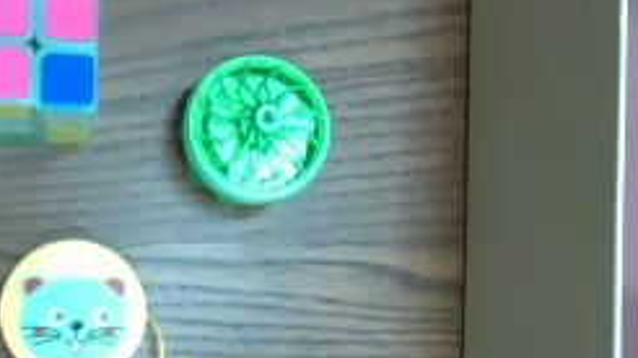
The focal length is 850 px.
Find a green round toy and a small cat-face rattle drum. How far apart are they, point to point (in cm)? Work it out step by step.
Green round toy: at (258, 112), depth ≈ 29.4 cm
Small cat-face rattle drum: at (73, 320), depth ≈ 29.3 cm
Gap in the image plane ≈ 9.7 cm
Depth gap = 29.4 - 29.3 = 0.1 cm
Straight-line distance = √(gap in the image plane² + depth gap²) = √(9.7² + 0.1²) = 9.7 cm
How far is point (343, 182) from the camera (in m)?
0.324
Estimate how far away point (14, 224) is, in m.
0.301
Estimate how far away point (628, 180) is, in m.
0.344
